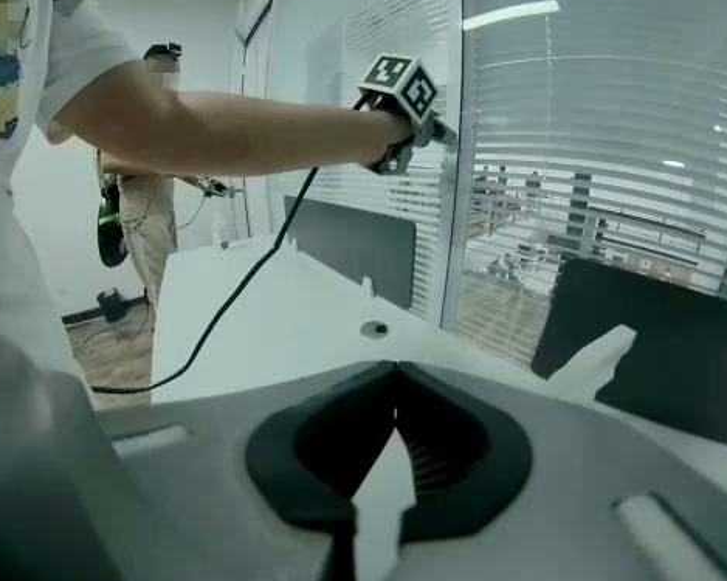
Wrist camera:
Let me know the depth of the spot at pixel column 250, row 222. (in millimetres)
I'd estimate 2321mm.
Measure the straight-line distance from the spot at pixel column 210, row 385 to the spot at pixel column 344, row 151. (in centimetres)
About 50.0cm apart.
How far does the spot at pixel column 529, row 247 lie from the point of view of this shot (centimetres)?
Maybe 35.4cm.
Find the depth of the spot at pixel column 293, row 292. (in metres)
The spot at pixel column 293, row 292 sits about 0.759m away.
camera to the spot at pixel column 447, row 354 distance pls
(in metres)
Roughly 0.489m from the viewpoint.
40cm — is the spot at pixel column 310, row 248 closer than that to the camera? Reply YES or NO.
NO
